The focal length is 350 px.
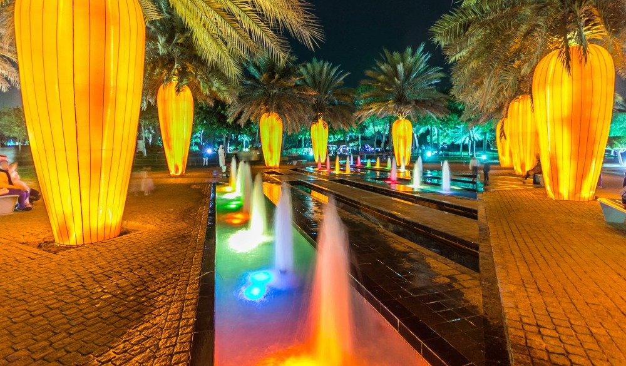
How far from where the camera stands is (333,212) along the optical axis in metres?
8.77

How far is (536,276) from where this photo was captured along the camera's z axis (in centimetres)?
402

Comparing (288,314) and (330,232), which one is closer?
(288,314)

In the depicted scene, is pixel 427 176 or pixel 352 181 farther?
pixel 427 176

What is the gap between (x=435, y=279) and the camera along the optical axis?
14.3ft

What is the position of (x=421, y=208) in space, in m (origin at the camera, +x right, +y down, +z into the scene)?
(2.79, 0.64, 8.85)

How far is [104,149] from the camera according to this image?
5.38m

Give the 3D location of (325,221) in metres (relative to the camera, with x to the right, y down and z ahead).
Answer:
(0.29, 0.87, 7.71)

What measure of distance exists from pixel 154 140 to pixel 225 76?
33.3 metres

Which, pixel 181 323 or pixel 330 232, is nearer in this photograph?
pixel 181 323

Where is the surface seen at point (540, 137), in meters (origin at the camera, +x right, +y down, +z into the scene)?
(6.34, -1.27, 9.62)

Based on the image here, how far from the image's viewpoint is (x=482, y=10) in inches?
370

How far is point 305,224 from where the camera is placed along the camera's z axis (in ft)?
24.1

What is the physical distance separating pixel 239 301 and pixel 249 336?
0.70 metres

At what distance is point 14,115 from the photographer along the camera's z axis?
48.2m

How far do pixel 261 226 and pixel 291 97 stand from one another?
1880cm

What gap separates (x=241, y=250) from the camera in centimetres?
565

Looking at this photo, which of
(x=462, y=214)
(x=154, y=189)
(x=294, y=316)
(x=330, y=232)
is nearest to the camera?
(x=294, y=316)

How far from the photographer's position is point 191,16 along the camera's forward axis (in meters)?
6.66

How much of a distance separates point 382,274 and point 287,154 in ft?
134

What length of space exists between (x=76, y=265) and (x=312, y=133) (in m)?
26.6

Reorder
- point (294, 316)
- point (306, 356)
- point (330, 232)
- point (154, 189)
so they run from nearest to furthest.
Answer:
point (306, 356)
point (294, 316)
point (330, 232)
point (154, 189)

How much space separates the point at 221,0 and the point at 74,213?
14.5 ft
